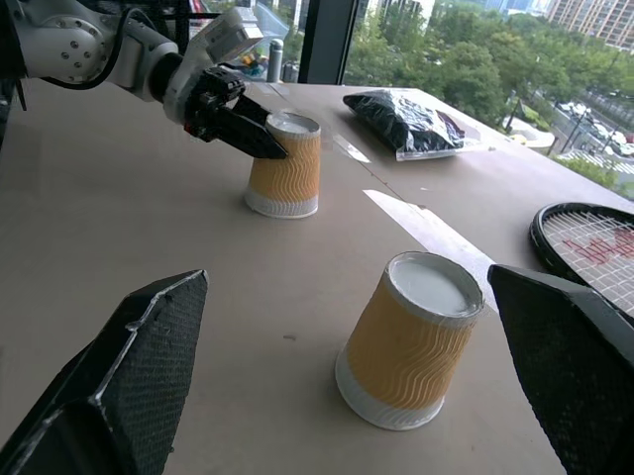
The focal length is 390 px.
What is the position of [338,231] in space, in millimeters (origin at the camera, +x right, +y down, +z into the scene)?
(26, -6, 379)

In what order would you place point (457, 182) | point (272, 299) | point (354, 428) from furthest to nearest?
point (457, 182), point (272, 299), point (354, 428)

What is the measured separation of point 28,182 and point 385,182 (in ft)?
1.22

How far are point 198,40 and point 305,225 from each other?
7.30 inches

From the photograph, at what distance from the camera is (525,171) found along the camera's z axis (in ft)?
1.95

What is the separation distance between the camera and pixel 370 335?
0.22 meters

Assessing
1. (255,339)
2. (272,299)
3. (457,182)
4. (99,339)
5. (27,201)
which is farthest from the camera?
(457,182)

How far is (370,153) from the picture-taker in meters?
0.54

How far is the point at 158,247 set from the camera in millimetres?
315

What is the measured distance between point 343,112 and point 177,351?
630mm

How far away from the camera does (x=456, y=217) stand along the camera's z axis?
440 mm

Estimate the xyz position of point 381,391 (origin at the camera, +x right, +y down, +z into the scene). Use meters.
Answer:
(0.040, 0.086, 0.219)

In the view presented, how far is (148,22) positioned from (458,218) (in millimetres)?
371

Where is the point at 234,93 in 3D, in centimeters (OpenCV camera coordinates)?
(-6.8, -12.9, 34.8)

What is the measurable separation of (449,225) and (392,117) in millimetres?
207

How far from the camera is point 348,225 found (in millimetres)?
390

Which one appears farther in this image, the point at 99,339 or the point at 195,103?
the point at 195,103

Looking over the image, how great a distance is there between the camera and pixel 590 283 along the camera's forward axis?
36.0 centimetres

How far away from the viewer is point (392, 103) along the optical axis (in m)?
0.58

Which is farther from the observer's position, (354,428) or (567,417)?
(354,428)

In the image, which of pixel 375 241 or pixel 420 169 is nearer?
pixel 375 241

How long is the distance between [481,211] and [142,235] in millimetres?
370

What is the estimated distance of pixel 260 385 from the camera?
9.22 inches
